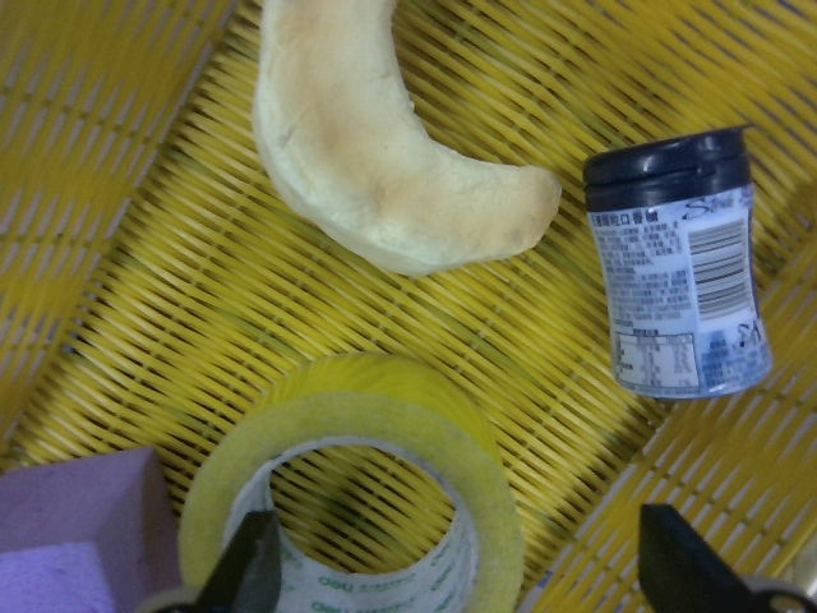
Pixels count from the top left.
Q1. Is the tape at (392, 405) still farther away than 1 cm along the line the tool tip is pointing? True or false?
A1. true

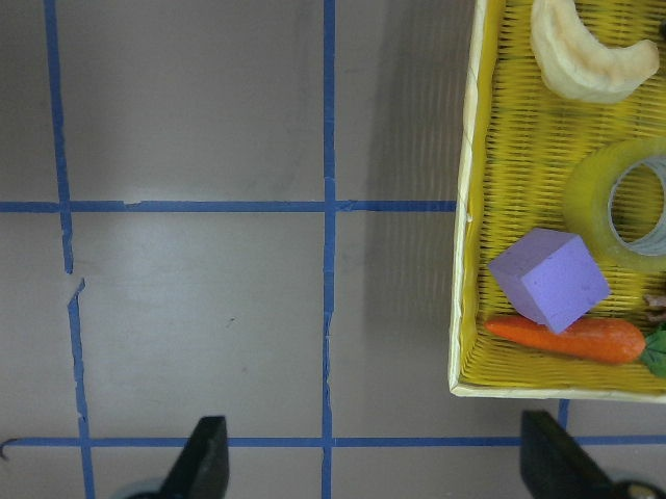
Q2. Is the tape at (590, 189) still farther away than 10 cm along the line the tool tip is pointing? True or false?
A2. true

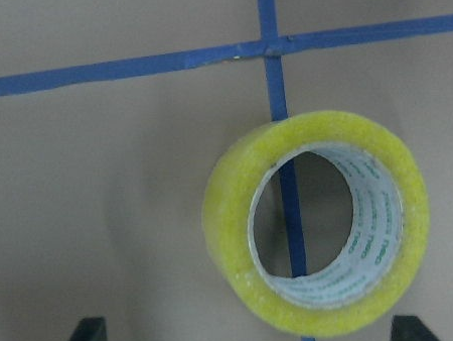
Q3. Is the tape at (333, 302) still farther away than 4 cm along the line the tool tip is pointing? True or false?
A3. true

